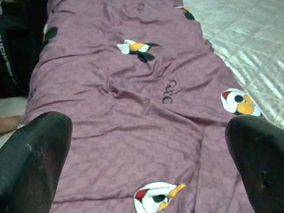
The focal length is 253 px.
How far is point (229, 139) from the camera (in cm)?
10.0
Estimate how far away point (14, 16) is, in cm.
99.8
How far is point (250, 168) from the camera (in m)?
0.08
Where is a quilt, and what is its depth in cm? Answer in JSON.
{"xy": [138, 117], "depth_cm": 51.5}
